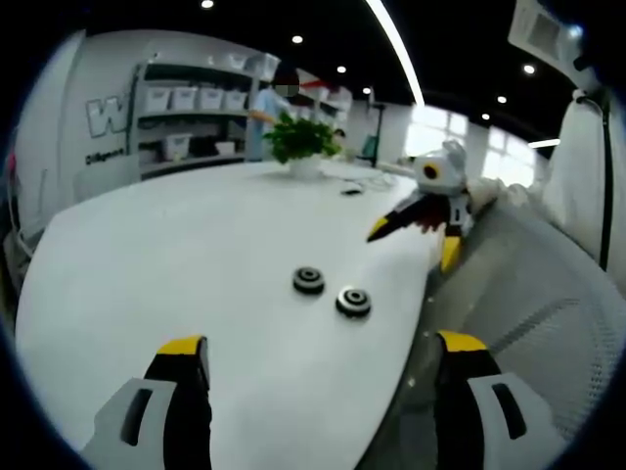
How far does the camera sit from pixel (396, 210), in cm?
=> 32.2 centimeters
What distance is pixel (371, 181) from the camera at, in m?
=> 1.150 meters
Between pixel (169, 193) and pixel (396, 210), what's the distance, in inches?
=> 27.7 inches
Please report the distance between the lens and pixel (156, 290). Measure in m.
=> 0.213 meters
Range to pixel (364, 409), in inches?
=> 5.2 inches
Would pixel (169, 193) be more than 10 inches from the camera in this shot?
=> yes
